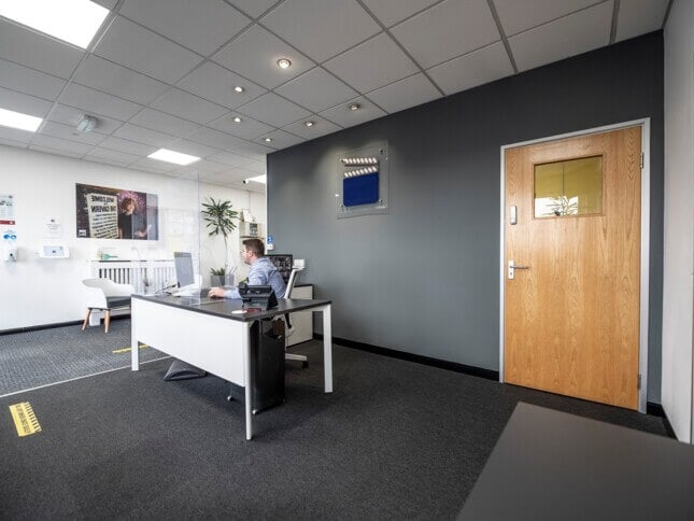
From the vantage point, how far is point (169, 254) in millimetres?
5535

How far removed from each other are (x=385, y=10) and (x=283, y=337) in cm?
245

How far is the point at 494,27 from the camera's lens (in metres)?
2.28

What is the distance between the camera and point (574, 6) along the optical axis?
2098 millimetres

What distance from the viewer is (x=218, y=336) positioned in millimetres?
2190

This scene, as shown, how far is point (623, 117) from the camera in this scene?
2.45 metres

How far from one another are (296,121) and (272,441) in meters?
3.30

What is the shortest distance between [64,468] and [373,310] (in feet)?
9.35

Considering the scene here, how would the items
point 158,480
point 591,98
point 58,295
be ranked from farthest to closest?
1. point 58,295
2. point 591,98
3. point 158,480

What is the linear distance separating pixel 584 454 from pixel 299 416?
2.09 m

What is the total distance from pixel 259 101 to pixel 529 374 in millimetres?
3656

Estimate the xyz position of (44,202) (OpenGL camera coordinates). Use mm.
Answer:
(-4651, 886, -4802)

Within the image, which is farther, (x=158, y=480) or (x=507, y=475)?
(x=158, y=480)

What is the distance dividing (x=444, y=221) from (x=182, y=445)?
288cm

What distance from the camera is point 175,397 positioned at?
2624 mm

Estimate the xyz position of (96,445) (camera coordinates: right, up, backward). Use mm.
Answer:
(-1569, -1152, -1960)

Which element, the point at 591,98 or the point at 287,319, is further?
the point at 287,319

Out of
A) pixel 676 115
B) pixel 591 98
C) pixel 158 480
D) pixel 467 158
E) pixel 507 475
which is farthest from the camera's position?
pixel 467 158

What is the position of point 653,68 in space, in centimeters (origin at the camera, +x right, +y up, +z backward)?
(221, 139, -235)

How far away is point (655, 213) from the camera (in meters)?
2.34

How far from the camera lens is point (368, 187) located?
3.80 metres

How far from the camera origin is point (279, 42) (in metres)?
2.39

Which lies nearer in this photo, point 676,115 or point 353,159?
point 676,115
